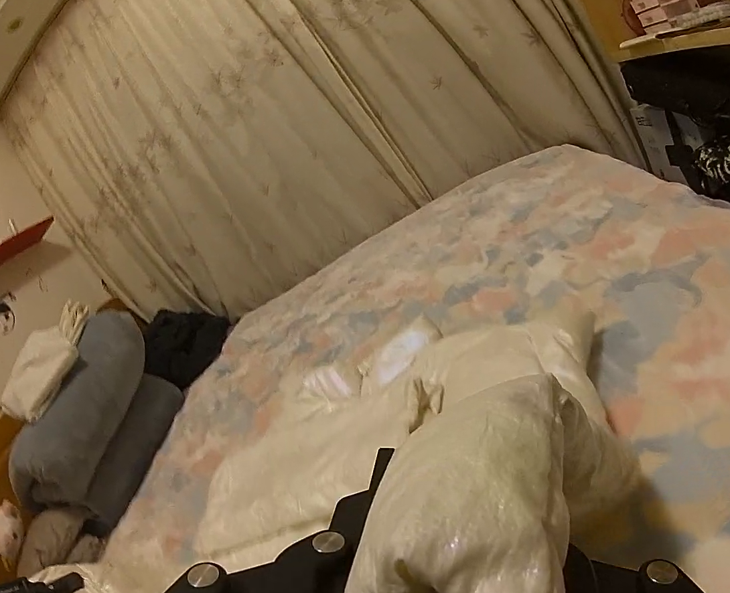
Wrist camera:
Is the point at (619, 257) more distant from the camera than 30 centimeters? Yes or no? Yes.
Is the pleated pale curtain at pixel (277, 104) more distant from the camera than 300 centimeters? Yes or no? No.
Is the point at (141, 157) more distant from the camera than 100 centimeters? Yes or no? Yes.
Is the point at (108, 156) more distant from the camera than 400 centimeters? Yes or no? No.
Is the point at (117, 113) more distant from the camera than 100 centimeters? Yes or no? Yes.
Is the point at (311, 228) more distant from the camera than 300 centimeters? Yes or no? No.
